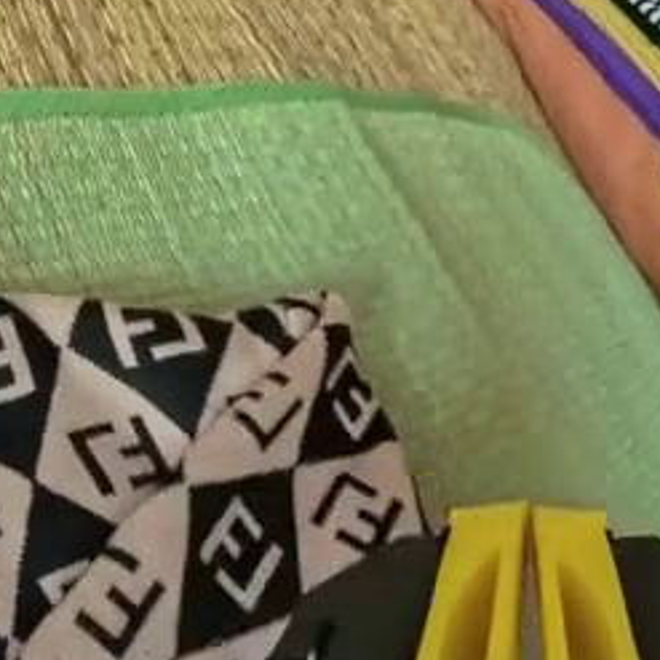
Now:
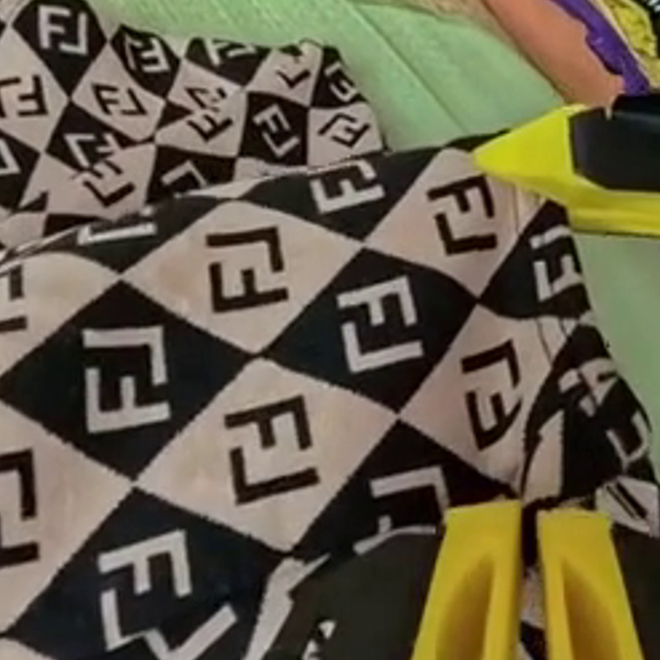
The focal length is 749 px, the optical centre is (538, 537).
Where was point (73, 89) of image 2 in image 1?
out of view
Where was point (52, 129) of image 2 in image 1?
out of view
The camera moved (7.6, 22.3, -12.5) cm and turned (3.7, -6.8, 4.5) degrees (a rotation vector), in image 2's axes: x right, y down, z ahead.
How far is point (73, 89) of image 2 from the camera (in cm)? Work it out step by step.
In image 1: out of view, so can't triangulate
Estimated depth ~ 26.7 cm
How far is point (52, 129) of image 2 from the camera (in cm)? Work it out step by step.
In image 1: out of view, so can't triangulate
Estimated depth ~ 25.5 cm
